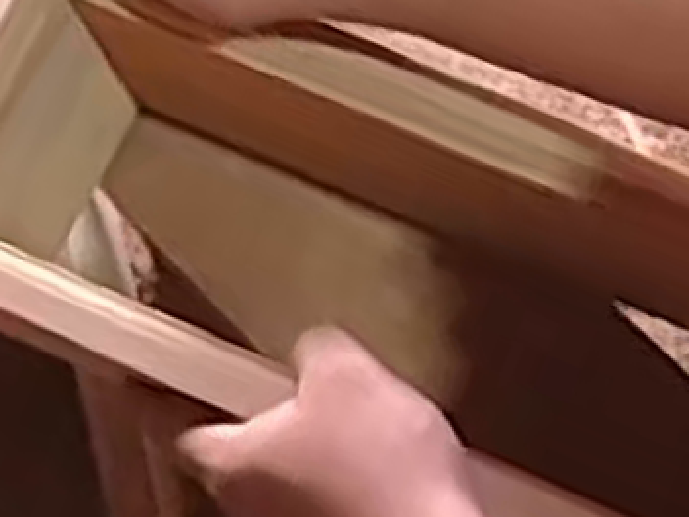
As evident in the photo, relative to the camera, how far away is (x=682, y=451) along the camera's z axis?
60.7 centimetres

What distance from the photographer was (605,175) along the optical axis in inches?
20.35

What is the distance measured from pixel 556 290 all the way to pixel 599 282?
19mm

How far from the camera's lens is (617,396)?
0.615 m

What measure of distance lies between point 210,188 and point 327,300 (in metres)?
0.079

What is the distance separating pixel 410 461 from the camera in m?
0.463

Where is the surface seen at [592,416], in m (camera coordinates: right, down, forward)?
(0.107, 0.068, 0.615)

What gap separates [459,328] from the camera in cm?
62.9

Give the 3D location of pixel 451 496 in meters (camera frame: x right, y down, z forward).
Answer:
(0.034, 0.076, 0.458)

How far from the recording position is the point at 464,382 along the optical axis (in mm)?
623

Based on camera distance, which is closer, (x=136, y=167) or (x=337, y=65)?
(x=337, y=65)

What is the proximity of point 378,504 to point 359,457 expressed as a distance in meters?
0.017

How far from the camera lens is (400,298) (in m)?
0.640

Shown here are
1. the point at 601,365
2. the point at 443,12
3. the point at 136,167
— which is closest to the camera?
the point at 443,12

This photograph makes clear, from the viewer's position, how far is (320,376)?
0.486m

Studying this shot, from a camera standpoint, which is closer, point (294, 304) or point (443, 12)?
point (443, 12)

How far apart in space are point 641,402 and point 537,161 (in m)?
0.142

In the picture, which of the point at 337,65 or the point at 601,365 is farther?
the point at 601,365

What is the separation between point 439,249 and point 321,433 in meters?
0.184

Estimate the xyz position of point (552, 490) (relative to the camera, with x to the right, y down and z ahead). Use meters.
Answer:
(0.071, 0.079, 0.487)

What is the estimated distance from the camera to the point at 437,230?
64.4 cm

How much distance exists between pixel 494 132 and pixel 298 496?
0.512ft

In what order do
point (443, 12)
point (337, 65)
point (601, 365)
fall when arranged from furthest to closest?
point (601, 365) > point (337, 65) > point (443, 12)
